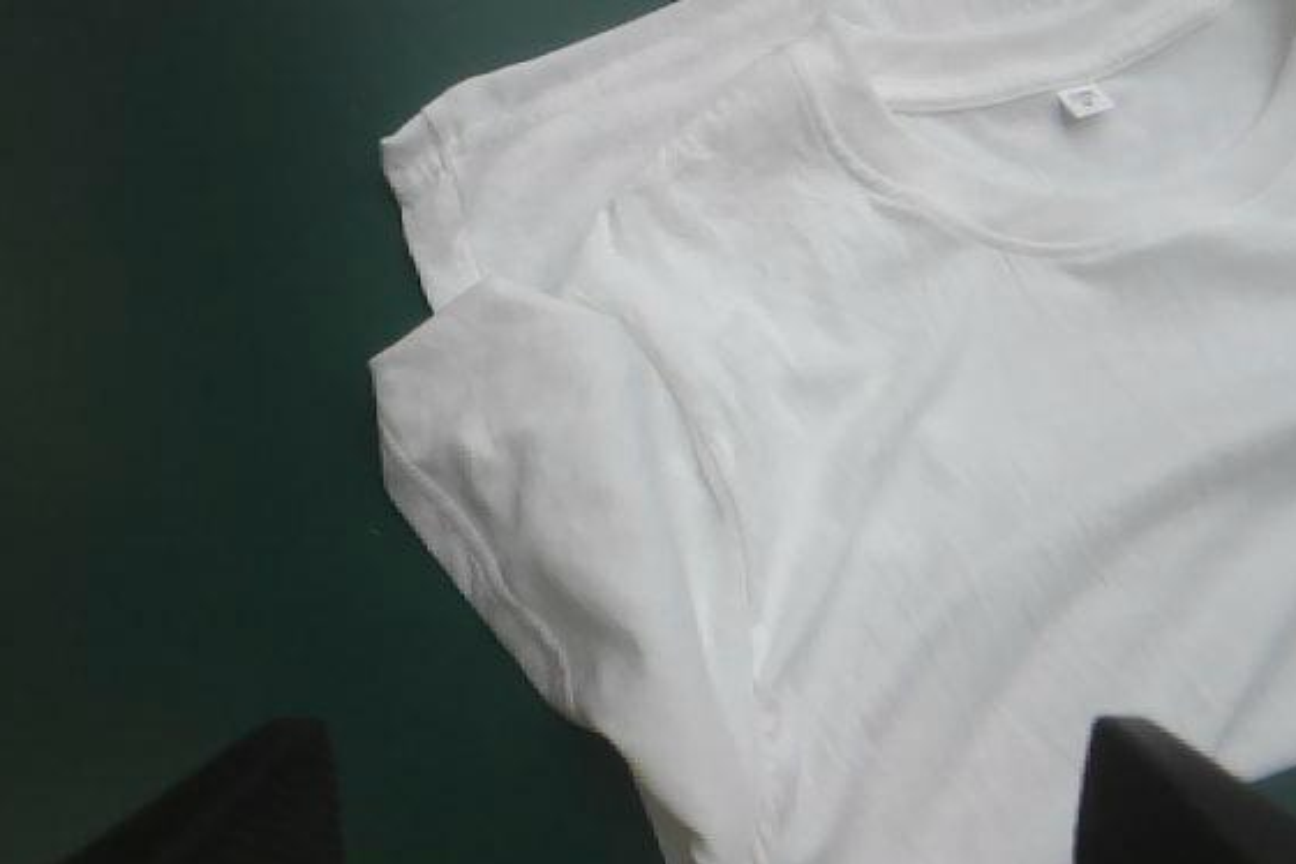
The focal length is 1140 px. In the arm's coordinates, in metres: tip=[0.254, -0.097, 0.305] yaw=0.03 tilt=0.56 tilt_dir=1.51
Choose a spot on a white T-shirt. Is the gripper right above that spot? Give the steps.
White T-shirt: at (950, 421)
Going straight down, the gripper lands at: (677, 753)
Error right in the image ≈ 0.090 m
Error up in the image ≈ 0.099 m
Image right, in the arm's axes = (cos(yaw), sin(yaw)) = (cos(0.03), sin(0.03)) = (1.000, 0.030)
Image up, in the arm's axes = (-sin(yaw), cos(yaw)) = (-0.030, 1.000)
Move = error right × image right + error up × image up = 0.090 × (1.000, 0.030) + 0.099 × (-0.030, 1.000) = (0.087, 0.102) m
Goal = tip + move = (0.254, -0.097) + (0.087, 0.102) = (0.341, 0.005) m
Length of the move = √(0.087² + 0.102²) = 0.134 m
Lined up (within 0.02 m)? 0.134 ≥ 0.02, so no
